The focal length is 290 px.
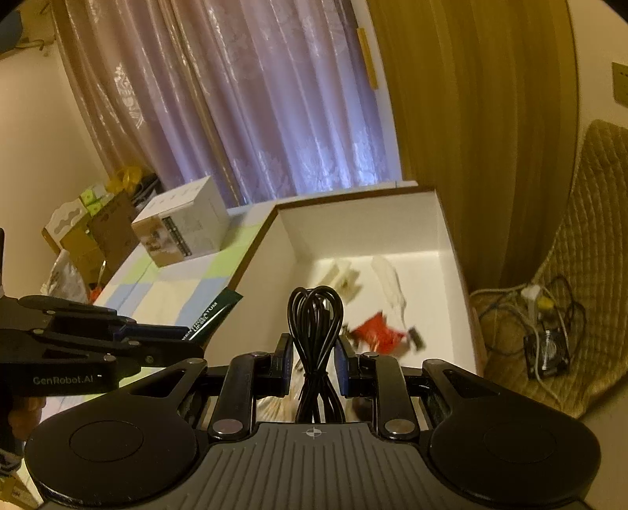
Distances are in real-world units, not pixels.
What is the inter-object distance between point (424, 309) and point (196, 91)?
1.525m

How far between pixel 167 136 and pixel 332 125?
3.114 feet

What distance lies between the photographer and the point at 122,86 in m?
1.233

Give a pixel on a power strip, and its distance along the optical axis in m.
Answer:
(532, 294), 0.587 m

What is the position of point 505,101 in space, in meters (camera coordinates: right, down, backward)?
(0.428, -0.380, -0.469)

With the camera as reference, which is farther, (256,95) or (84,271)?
(256,95)

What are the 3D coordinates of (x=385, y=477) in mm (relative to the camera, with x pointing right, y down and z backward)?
(13, 36, -41)

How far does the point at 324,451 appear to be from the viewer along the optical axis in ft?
0.164

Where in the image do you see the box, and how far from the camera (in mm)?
(354,197), 416 mm

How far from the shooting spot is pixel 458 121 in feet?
1.739

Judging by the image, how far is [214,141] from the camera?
56.29 inches

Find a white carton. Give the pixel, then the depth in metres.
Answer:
(182, 226), 0.577 metres

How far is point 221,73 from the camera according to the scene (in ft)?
3.989

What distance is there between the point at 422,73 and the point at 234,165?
1.282m

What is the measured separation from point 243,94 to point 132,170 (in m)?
0.840

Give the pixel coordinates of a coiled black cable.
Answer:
(316, 314)

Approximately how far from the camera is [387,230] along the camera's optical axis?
439mm

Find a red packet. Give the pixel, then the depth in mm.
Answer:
(375, 331), 335 mm

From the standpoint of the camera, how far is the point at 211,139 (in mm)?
1416

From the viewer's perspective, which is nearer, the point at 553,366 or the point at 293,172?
the point at 553,366

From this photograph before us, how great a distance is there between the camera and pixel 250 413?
0.064m

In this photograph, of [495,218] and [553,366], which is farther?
[495,218]
